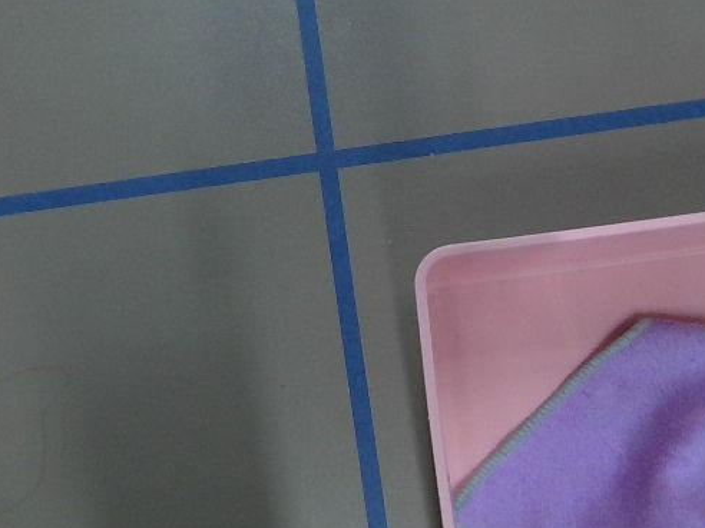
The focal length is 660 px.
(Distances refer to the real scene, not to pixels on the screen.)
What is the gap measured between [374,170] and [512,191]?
7.5 cm

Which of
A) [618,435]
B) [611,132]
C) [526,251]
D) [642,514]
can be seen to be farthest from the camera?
[611,132]

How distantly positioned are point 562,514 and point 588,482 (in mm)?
21

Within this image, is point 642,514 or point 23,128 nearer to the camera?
point 642,514

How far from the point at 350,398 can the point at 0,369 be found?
187 mm

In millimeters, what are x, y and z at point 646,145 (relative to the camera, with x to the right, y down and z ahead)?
(161, -65, 363)

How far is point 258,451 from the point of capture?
0.349 metres

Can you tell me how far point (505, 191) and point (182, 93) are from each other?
0.183 meters

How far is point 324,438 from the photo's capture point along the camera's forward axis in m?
0.350

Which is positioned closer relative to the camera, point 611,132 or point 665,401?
point 665,401

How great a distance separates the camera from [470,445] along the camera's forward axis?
34.6 cm

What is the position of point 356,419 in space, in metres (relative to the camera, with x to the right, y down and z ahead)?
(0.002, 0.083, 0.351)

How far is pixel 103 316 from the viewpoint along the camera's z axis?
356 mm

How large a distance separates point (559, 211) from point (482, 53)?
0.316 ft

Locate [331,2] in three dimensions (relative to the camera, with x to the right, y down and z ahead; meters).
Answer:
(-0.011, -0.144, 0.371)

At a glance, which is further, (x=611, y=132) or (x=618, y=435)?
(x=611, y=132)

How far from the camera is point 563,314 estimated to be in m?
0.352

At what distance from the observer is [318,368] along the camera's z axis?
1.158 ft

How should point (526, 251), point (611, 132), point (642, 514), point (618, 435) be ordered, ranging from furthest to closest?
point (611, 132), point (618, 435), point (642, 514), point (526, 251)

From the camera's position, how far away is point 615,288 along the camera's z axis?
0.354m

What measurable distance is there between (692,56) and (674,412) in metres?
0.195

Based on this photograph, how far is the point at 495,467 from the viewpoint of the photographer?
0.342 meters

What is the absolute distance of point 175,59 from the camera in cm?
36.8
